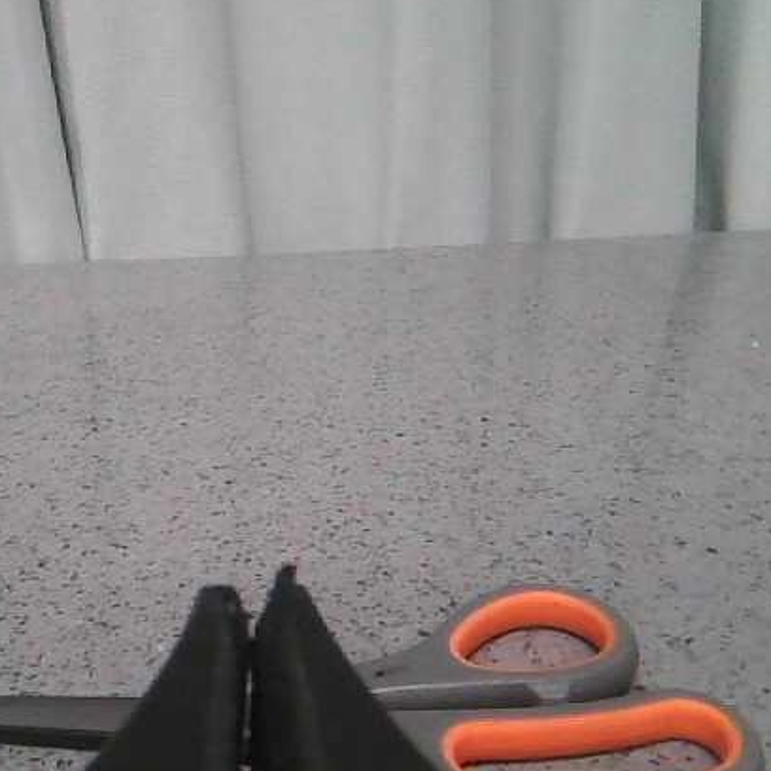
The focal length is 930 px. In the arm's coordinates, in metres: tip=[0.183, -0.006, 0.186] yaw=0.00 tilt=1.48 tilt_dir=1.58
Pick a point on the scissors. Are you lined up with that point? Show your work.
Scissors: at (535, 707)
Spot straight below the gripper: below the image
Gap right in the image ≈ 0.063 m
Gap up in the image ≈ 0.069 m
Image right, in the arm's axes = (cos(yaw), sin(yaw)) = (cos(0.00), sin(0.00)) = (1.000, 0.000)
Image up, in the arm's axes = (-sin(yaw), cos(yaw)) = (0.000, 1.000)
Move = gap right × image right + gap up × image up = 0.063 × (1.000, 0.000) + 0.069 × (0.000, 1.000) = (0.063, 0.069) m
Goal = tip + move = (0.183, -0.006) + (0.063, 0.069) = (0.246, 0.063) m
Length of the move = √(0.063² + 0.069²) = 0.093 m
Lined up (within 0.02 m)? 0.093 ≥ 0.02, so no
